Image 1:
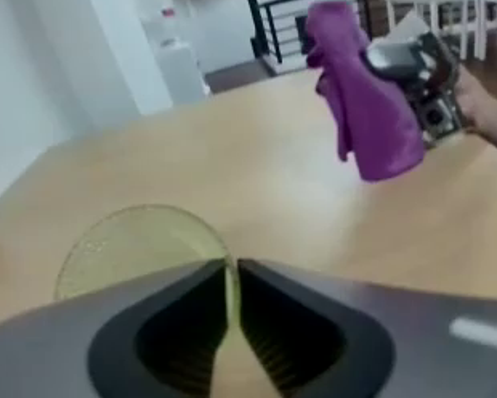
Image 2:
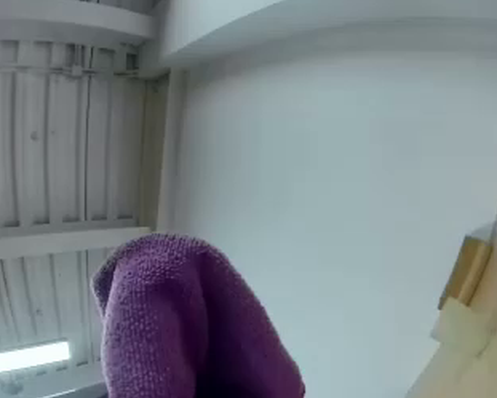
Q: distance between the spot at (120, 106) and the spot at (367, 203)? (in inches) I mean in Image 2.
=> approx 66.8 in
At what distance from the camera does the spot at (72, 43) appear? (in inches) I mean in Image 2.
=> The camera is 52.0 in from the spot at (72, 43).
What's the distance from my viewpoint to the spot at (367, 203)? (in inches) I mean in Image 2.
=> It's roughly 36.2 in from the lens.
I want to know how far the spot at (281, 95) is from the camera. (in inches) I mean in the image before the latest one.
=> 18.8 in.
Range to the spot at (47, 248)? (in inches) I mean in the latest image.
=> 45.6 in from the camera.
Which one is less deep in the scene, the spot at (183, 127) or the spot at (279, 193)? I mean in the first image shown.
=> The spot at (279, 193) is nearer.
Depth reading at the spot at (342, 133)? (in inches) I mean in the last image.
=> 38.9 in or so.
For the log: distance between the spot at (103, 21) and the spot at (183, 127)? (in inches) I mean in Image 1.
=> They're about 24.9 in apart.
